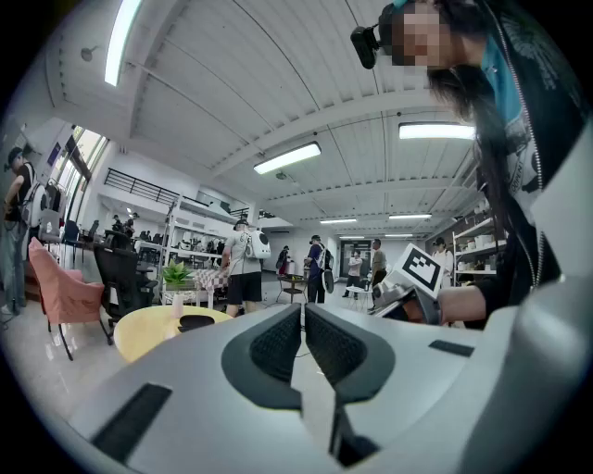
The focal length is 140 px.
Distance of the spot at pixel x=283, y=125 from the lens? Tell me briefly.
1.65m.
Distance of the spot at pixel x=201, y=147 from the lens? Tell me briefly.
2.02m.
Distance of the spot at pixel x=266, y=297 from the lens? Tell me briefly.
3.49m.
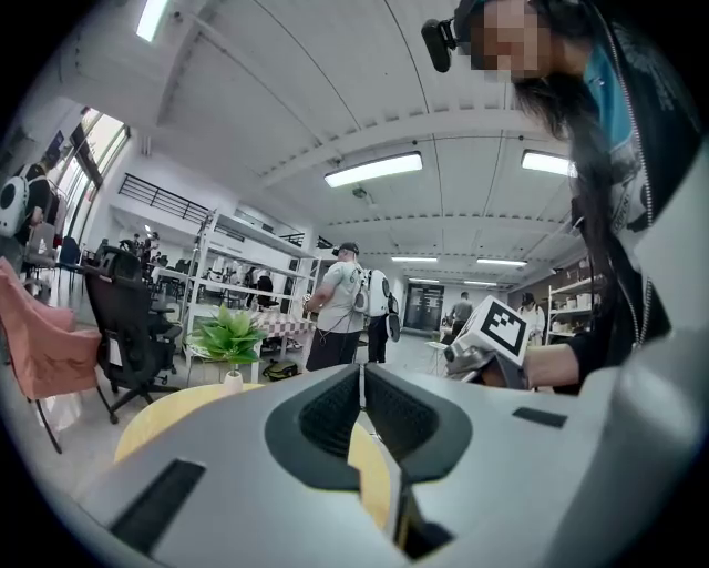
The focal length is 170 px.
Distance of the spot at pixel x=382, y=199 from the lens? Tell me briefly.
2.65m.
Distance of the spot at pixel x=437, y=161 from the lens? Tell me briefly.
1.65m.
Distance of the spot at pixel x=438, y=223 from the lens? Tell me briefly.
2.97m.
